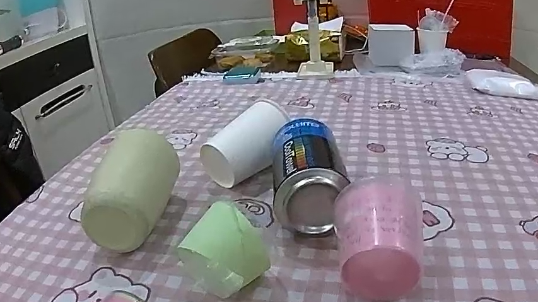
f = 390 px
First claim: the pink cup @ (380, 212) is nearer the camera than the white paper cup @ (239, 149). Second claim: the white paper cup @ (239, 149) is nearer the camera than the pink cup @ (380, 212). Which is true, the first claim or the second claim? the first claim
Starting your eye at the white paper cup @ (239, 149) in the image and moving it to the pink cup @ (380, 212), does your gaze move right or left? right
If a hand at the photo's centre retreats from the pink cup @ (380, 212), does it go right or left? left
